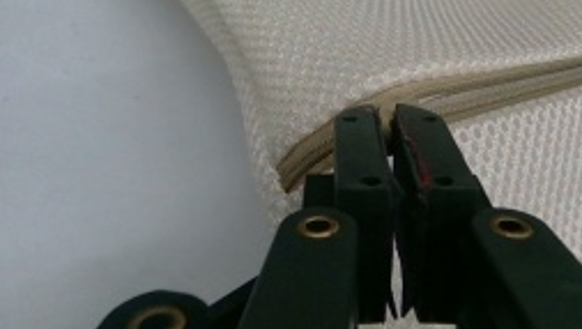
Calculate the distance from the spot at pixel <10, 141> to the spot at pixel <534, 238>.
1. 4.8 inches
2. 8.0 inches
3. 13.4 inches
2

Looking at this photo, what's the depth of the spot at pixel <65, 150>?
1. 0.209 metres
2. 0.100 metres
1

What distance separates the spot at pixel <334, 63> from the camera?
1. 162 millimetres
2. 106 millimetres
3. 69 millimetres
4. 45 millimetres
1

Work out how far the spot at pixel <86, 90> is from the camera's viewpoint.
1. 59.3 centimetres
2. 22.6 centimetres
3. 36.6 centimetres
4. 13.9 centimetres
2

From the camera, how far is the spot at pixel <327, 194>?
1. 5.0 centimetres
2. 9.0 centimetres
2

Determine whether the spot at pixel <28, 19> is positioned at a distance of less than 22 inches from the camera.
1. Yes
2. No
1

